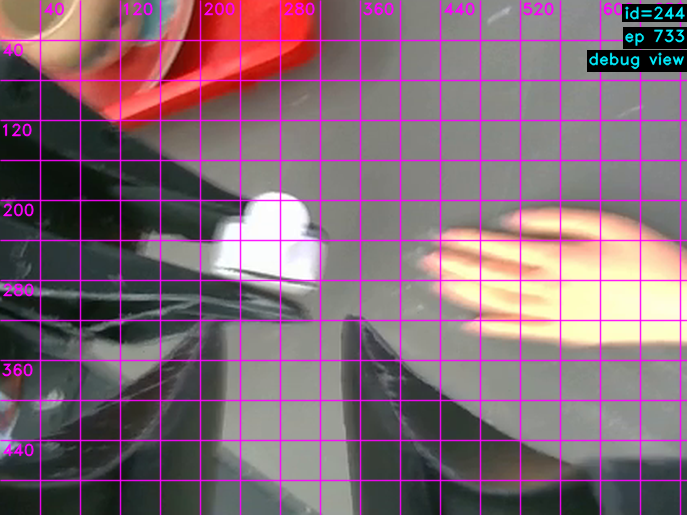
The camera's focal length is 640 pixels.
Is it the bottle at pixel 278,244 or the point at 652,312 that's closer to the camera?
the bottle at pixel 278,244

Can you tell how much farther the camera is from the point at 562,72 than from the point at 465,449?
37.5 cm

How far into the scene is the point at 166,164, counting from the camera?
20.8 cm

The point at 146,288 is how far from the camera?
19.7 cm

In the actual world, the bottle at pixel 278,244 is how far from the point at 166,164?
4.7 cm

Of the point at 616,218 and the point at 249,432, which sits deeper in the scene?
the point at 249,432

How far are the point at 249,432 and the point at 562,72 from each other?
36.3 cm

